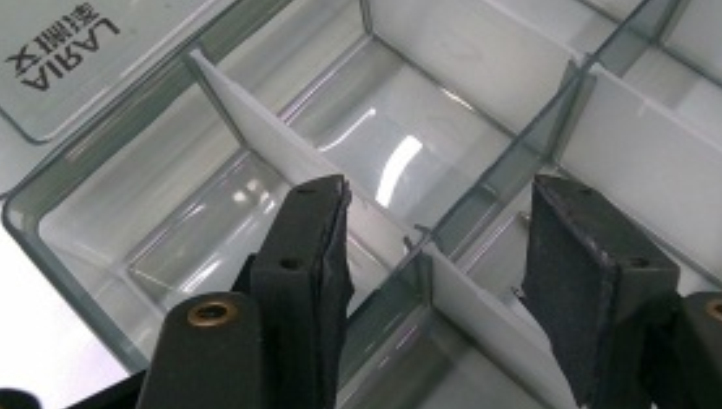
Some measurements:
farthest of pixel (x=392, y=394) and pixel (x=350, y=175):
pixel (x=350, y=175)
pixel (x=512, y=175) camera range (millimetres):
124
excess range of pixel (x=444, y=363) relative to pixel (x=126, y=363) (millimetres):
31
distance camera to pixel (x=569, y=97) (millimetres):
110
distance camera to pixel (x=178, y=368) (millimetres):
56
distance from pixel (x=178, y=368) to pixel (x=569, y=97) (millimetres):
88
